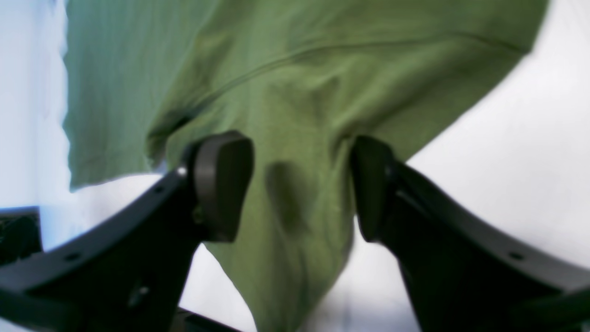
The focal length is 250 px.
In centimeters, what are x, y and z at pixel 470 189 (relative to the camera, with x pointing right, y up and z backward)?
(7.8, -1.1, -11.3)

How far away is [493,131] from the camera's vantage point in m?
0.109

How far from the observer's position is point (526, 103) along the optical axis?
103mm

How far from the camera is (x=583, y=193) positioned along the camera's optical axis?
94 mm

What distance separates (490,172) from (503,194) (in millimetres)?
10

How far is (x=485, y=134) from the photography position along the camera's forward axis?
4.35 inches

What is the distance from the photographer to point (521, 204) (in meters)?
0.105

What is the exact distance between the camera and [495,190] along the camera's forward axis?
109 mm

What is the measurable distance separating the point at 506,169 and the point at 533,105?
0.028 m

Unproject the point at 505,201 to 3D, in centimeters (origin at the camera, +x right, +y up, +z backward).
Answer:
(9.0, -1.5, -10.7)

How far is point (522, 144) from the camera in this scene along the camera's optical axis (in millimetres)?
104

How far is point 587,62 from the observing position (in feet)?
0.306
